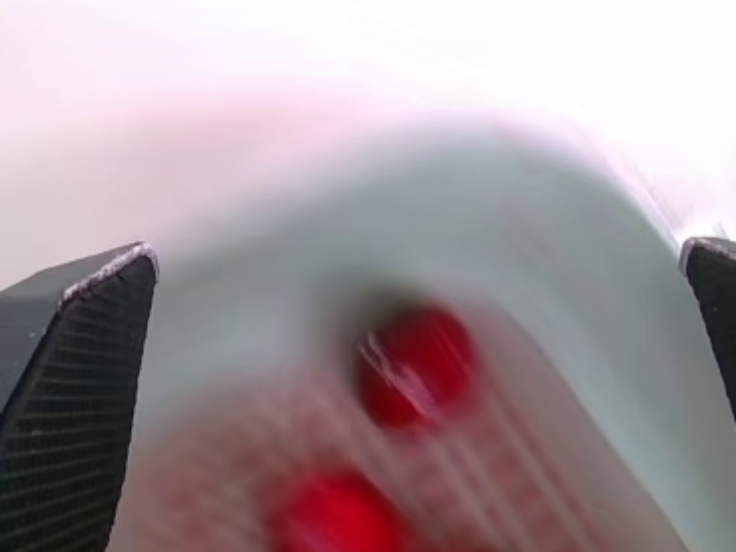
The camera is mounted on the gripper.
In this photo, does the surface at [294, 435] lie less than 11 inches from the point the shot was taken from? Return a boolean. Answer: True
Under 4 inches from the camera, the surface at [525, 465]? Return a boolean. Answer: False
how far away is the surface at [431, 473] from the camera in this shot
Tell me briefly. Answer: Somewhere near 7.4 inches.
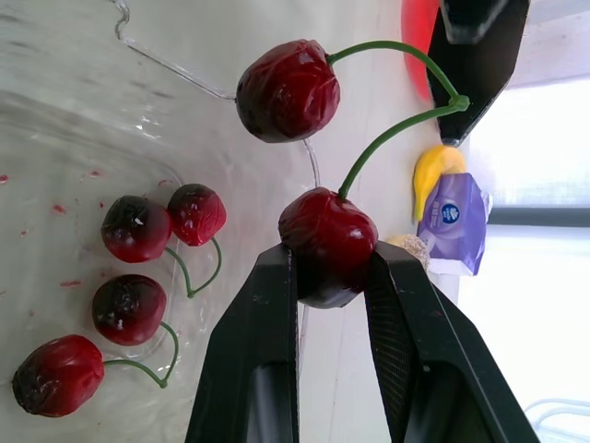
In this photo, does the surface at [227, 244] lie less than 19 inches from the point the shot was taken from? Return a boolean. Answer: True
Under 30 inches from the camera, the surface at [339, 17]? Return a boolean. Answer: True
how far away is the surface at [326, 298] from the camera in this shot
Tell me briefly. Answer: Somewhere near 3.7 inches.
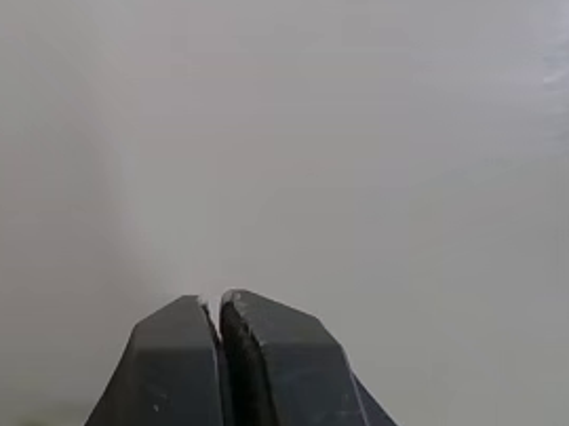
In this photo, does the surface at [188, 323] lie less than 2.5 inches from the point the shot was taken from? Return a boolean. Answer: False
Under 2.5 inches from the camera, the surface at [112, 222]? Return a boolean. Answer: False
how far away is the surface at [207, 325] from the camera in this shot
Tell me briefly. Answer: Somewhere near 3.2 inches.
